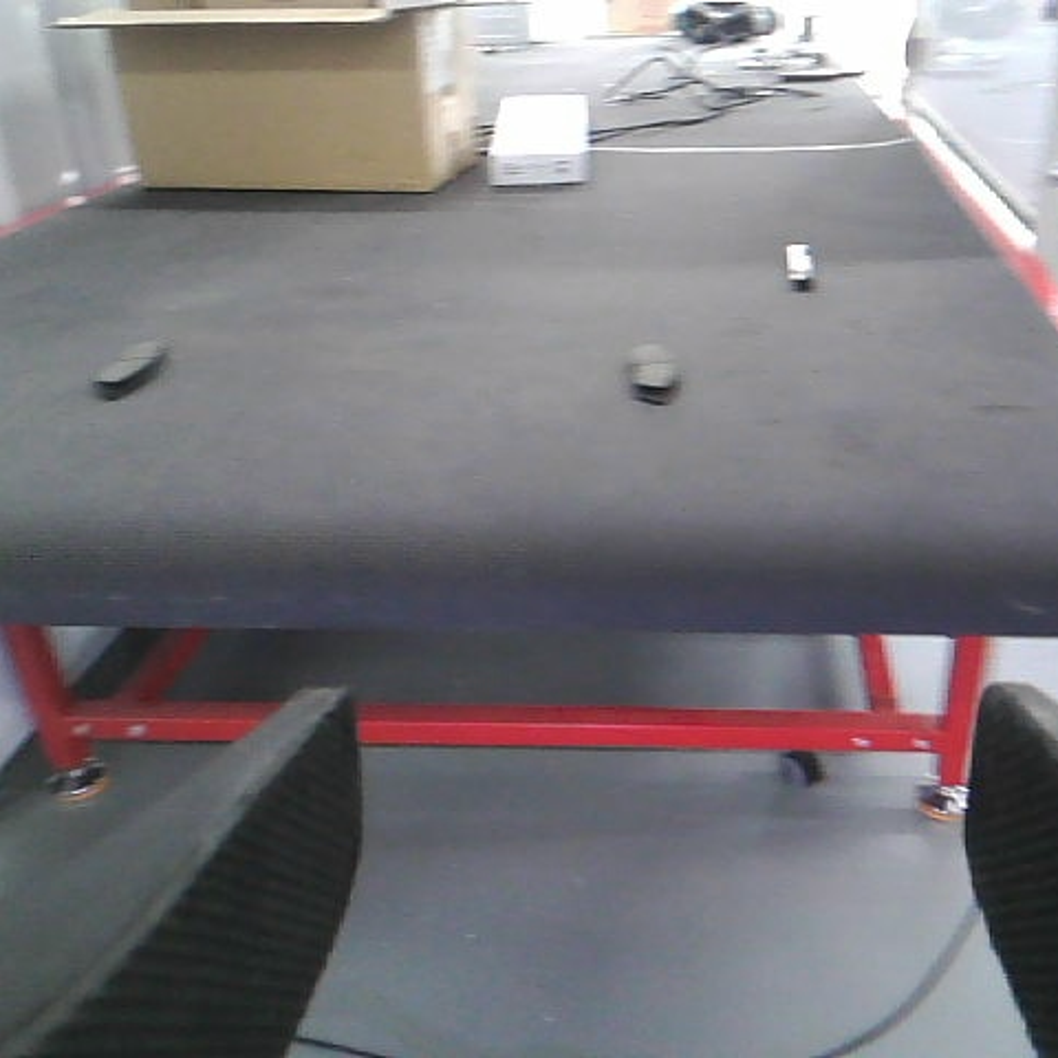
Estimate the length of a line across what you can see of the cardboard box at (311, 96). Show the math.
Real span ≈ 51.4 cm
Edge pixels: (122, 96), (477, 96)
Span in pixels = 477 − 122 = 355 px
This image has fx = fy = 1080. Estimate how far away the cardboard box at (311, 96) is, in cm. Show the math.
Distance = focal length × real span ÷ span in pixels = 1080 × 51.4 ÷ 355 = 156.4 cm
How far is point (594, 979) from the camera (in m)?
1.315
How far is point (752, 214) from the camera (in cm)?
146.1
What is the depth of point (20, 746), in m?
1.695
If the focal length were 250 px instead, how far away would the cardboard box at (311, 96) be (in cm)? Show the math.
Distance = focal length × real span ÷ span in pixels = 250 × 51.4 ÷ 355 = 36.2 cm
